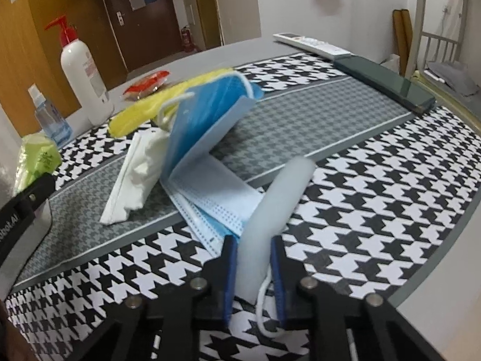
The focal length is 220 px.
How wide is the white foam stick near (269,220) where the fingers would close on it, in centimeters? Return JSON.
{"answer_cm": 2.1}

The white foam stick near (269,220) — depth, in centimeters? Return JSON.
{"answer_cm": 13.0}

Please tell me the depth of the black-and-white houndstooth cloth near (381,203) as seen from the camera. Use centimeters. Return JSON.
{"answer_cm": 14.3}

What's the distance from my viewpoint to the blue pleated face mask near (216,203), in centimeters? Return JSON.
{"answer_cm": 15.3}

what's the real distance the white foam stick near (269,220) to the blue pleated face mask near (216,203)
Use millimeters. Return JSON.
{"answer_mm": 44}

